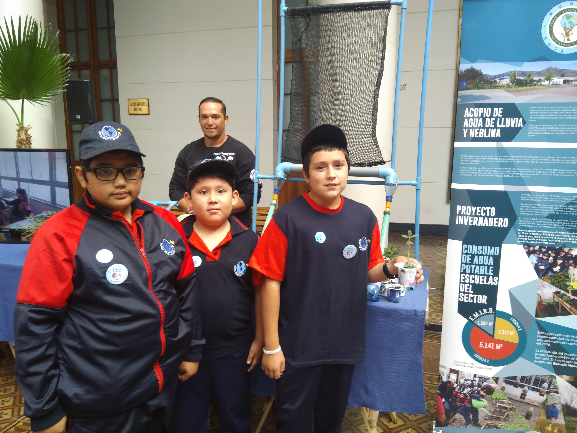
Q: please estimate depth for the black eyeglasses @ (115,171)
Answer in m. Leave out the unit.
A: 1.197
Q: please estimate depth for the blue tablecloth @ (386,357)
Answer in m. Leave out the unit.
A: 1.560
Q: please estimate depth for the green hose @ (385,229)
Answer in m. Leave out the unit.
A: 1.746
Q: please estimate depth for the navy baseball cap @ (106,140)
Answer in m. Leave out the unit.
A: 1.173
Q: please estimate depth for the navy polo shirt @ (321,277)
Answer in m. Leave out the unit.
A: 1.350
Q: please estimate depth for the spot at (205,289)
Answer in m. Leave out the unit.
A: 1.401
